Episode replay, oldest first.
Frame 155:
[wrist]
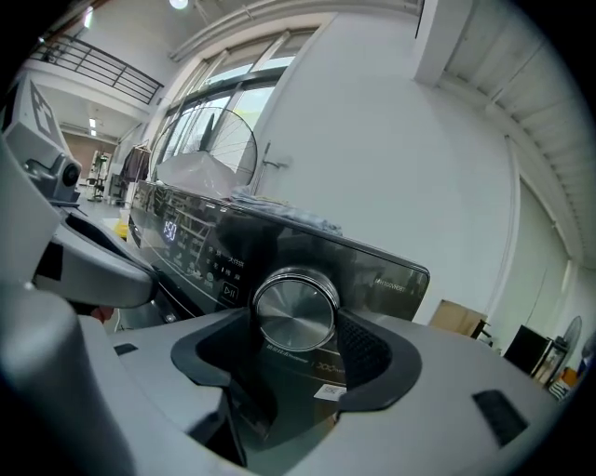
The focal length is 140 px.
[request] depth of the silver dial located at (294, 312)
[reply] 8.7 cm.
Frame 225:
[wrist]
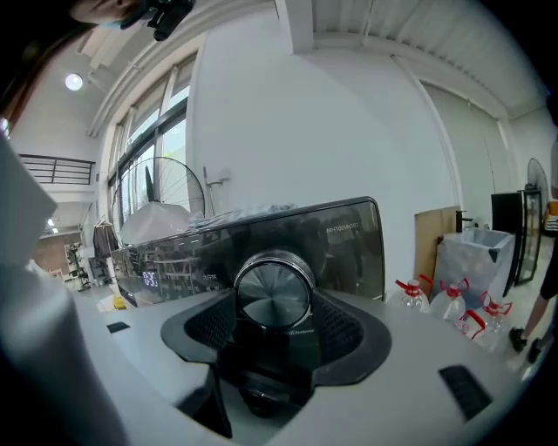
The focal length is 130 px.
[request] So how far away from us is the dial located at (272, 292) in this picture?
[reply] 8.9 cm.
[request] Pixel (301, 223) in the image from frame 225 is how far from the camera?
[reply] 10.9 cm.
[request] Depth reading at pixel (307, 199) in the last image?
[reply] 83.1 cm.
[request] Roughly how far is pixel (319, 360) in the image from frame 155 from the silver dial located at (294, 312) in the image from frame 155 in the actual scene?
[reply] 6.2 cm.
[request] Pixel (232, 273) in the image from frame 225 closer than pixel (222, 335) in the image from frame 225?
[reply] No.
